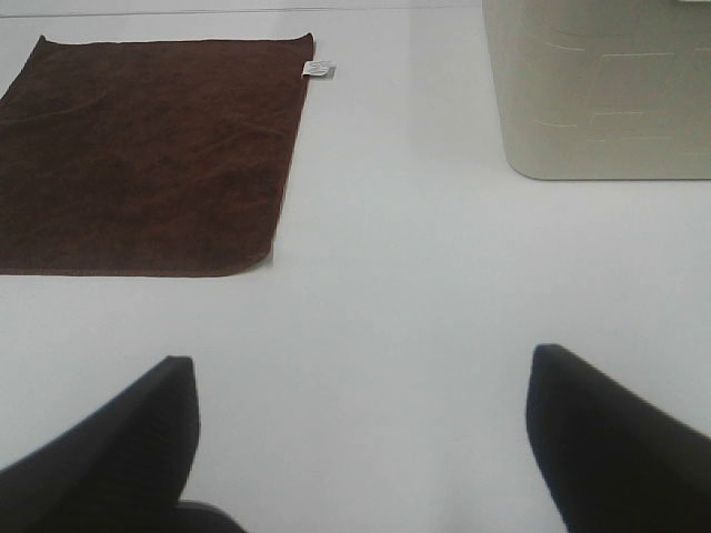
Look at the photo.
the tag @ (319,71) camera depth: 57.3cm
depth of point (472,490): 32.8cm
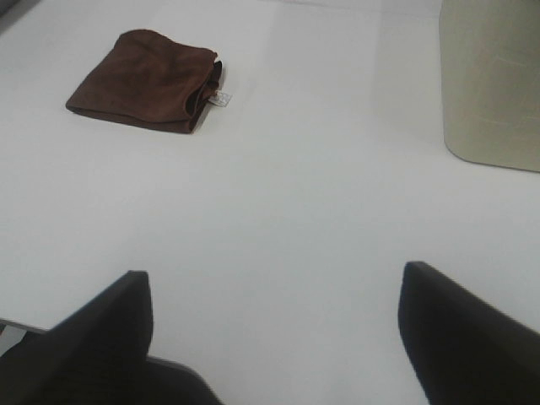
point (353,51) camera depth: 58.7cm
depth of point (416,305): 10.8cm
